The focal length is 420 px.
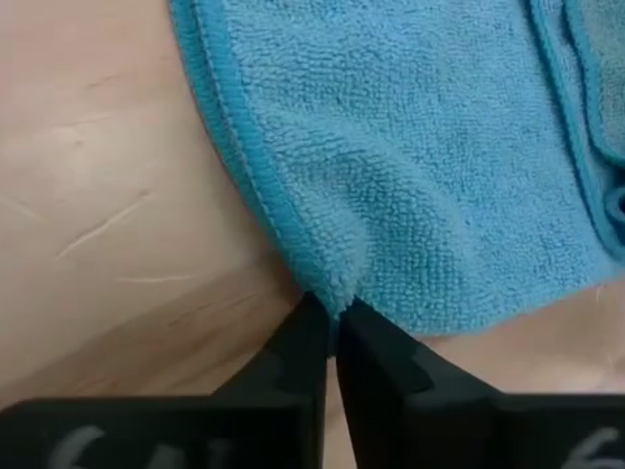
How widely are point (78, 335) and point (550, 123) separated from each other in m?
0.161

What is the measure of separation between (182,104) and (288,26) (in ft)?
0.114

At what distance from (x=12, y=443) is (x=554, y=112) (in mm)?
174

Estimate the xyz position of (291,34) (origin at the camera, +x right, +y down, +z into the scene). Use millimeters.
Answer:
(-6, -52, 109)

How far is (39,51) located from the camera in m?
0.087

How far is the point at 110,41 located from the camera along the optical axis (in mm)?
94

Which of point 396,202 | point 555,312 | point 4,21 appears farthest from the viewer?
point 555,312

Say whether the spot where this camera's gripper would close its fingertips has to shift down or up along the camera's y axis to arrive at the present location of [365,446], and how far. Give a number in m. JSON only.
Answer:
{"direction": "down", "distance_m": 0.018}

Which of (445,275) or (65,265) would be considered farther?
(445,275)

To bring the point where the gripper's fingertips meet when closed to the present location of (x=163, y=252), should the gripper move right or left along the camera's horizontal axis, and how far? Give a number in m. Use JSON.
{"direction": "left", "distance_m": 0.038}

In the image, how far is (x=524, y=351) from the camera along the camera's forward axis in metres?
0.140

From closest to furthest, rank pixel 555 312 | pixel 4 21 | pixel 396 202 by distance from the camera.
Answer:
pixel 4 21, pixel 396 202, pixel 555 312

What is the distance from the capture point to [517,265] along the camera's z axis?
0.137 metres

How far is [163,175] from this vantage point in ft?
0.316

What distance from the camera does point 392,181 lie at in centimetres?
11.5

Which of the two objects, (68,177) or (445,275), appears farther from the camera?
(445,275)

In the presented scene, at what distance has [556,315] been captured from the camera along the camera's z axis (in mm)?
148

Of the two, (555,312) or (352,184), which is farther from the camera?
(555,312)

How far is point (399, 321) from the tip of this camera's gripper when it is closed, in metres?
0.021

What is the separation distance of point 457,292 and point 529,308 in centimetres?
3.2

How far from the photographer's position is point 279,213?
10.1cm

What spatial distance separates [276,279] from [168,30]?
2.60 inches

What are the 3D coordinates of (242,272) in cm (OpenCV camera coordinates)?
(-1.7, 0.9, 10.2)

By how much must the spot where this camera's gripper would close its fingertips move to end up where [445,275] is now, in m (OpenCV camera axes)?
(0.034, -0.009, 0.011)

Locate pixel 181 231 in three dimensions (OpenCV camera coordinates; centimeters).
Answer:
(-3.1, -0.1, 9.7)

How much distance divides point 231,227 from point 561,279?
11.2 cm

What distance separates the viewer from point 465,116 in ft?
0.445
